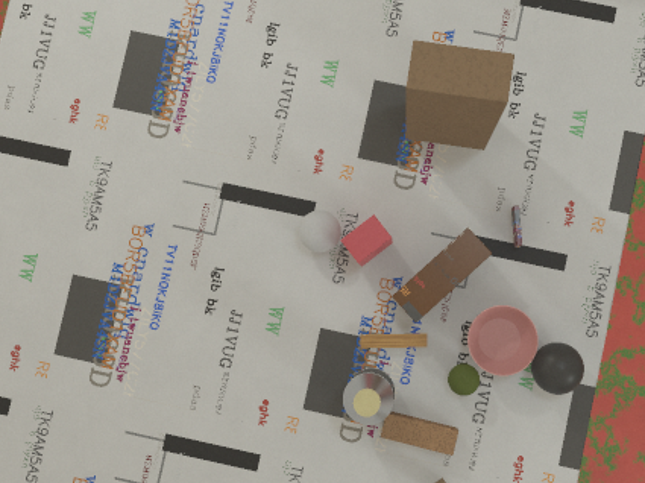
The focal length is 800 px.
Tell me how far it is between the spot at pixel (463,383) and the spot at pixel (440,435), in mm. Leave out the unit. 71
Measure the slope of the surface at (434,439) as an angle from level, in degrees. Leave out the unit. 0
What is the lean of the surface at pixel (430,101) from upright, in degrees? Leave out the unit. 0
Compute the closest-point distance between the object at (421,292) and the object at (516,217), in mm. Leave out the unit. 36
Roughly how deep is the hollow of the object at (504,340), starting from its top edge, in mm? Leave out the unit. 35
